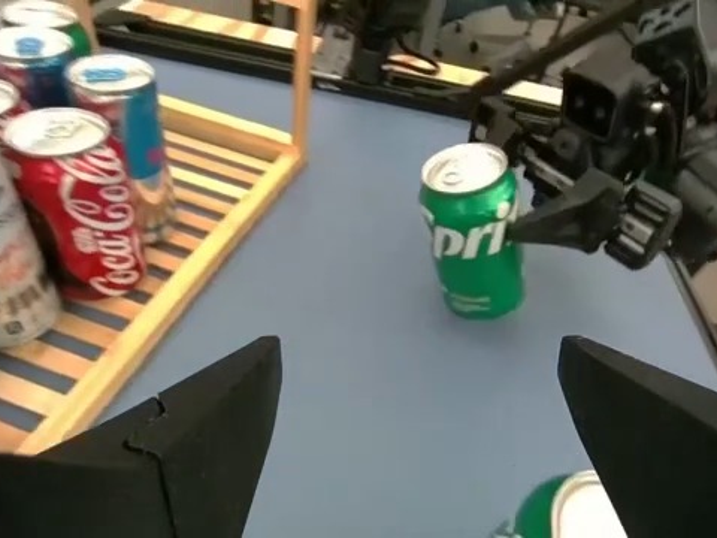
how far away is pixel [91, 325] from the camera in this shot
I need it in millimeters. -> 341 mm or so.
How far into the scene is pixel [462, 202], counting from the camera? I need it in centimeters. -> About 30.6 cm.
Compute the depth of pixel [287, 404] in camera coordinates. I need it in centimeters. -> Depth: 32.7 cm.
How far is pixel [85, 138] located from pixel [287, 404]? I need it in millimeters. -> My estimate is 208 mm.
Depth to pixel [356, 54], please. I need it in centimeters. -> It's roughly 62.8 cm from the lens.
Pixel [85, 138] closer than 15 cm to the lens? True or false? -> False.
